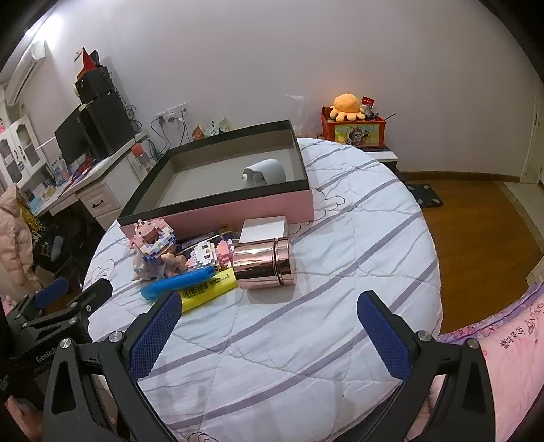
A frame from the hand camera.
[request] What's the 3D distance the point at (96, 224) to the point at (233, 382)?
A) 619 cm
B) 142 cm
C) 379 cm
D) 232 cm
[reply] D
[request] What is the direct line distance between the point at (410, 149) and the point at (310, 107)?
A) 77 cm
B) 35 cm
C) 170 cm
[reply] A
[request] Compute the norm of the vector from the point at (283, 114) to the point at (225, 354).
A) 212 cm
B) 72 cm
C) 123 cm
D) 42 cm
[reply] C
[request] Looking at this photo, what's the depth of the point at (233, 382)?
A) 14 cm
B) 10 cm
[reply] A
